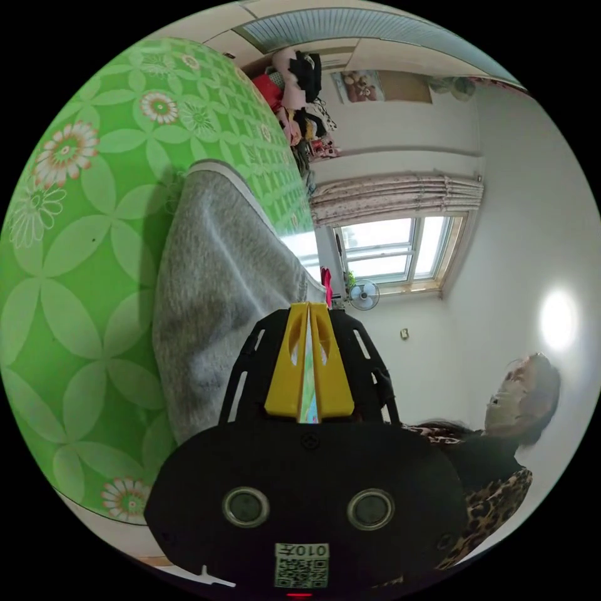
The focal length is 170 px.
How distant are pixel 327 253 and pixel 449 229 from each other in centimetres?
244.3

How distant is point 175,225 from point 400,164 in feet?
9.296

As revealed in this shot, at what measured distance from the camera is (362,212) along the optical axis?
228.3cm

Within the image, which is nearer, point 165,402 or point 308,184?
point 165,402

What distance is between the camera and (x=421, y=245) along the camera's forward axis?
3.002 meters

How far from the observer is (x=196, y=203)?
139 millimetres

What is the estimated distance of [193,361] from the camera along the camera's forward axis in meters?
0.137

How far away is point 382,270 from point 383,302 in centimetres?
77.9

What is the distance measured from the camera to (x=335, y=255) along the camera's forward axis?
119.84 inches

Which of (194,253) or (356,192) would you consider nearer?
(194,253)

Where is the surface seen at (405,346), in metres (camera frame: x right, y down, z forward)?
(2.160, 0.804, 3.287)

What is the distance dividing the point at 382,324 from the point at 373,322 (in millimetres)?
223

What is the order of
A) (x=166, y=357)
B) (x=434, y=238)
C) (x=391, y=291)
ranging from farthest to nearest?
(x=391, y=291), (x=434, y=238), (x=166, y=357)

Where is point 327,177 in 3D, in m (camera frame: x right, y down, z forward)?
(0.339, -1.828, 2.041)

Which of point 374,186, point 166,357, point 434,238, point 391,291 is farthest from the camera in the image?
point 391,291

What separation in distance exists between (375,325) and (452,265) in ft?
7.071

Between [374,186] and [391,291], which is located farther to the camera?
[391,291]

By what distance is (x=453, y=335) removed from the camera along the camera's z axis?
2.965 m

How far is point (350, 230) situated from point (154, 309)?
3.401 metres

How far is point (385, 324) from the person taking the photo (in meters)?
3.681

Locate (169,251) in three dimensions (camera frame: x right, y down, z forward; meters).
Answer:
(-0.125, -0.053, 0.131)

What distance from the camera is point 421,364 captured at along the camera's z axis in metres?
2.989

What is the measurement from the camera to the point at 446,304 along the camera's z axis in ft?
10.936
